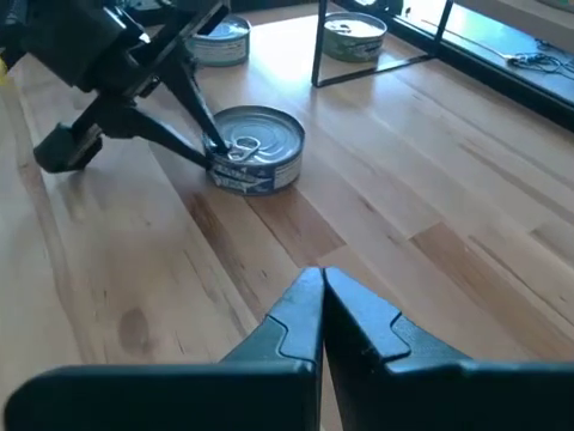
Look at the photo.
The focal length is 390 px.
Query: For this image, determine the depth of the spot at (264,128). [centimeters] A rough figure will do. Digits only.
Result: 33
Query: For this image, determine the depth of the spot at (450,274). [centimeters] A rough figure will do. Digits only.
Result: 27
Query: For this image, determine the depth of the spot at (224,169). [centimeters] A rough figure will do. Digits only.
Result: 31
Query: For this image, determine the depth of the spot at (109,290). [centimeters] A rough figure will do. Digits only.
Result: 25
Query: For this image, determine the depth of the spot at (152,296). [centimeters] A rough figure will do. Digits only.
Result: 25
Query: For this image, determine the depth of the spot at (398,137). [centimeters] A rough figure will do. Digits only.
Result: 39
